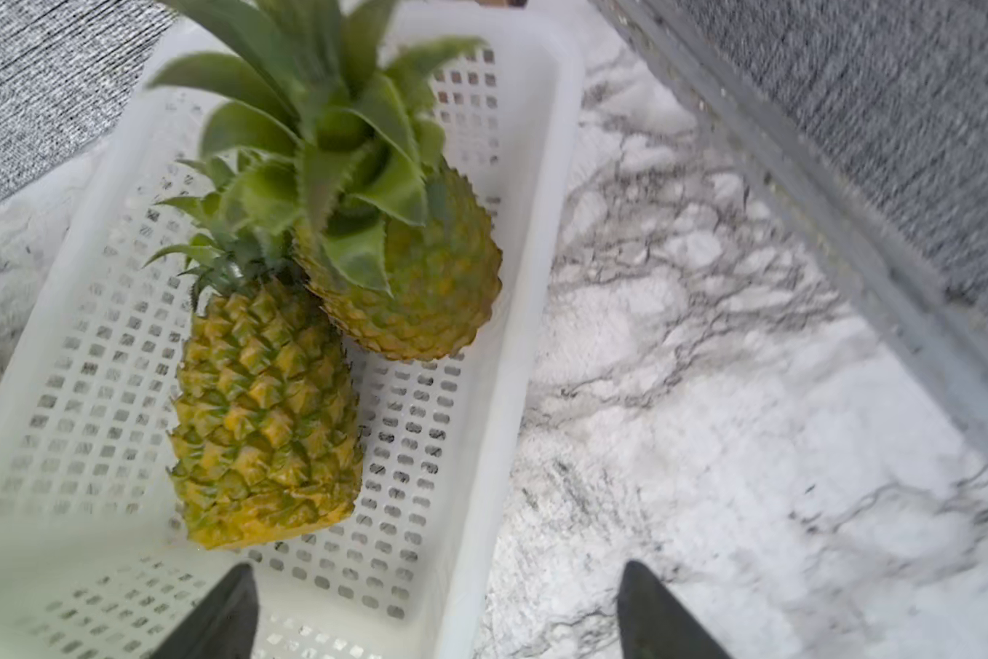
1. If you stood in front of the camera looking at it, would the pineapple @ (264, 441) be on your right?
yes
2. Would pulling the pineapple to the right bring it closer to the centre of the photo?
yes
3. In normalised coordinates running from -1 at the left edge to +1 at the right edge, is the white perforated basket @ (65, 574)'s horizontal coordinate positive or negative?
negative
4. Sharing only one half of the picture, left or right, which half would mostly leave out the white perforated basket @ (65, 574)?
right
